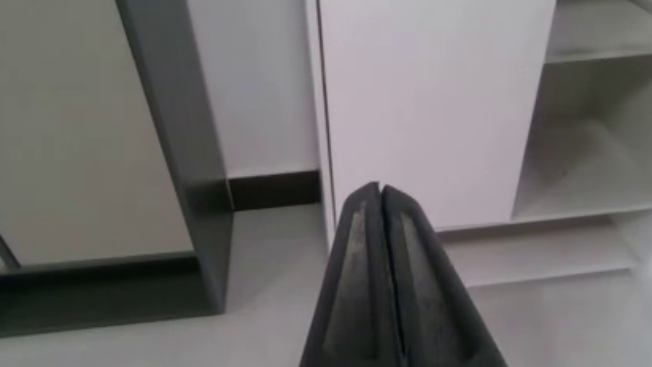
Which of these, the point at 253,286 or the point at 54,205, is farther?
the point at 253,286

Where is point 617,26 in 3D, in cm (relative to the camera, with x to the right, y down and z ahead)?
(36.1, -19.5, 65.8)

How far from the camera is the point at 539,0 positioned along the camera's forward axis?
515mm

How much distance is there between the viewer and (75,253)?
0.656m

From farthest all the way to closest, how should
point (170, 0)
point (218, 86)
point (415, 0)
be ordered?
1. point (218, 86)
2. point (170, 0)
3. point (415, 0)

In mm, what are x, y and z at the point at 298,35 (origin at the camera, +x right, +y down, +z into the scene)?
(-40, -209, 771)

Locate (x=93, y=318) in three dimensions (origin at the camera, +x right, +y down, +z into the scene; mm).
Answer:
(-331, 192, 739)

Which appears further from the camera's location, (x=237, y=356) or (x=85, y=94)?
(x=237, y=356)

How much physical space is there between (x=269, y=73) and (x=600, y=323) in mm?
593

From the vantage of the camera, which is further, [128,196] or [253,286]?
[253,286]

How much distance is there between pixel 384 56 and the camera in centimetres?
53.7

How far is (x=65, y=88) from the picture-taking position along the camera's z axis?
530mm

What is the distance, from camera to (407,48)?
535 mm

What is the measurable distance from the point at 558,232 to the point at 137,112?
63.3cm

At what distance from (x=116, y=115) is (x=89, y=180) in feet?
0.308

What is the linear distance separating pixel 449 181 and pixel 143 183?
355mm

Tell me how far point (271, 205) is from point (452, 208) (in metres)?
0.373

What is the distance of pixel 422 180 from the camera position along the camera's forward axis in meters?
0.632

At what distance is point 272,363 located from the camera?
2.267ft

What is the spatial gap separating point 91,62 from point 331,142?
25.2cm

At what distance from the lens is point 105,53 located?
51.2 centimetres

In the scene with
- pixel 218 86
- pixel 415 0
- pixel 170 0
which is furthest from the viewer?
pixel 218 86

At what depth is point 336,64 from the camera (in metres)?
0.538
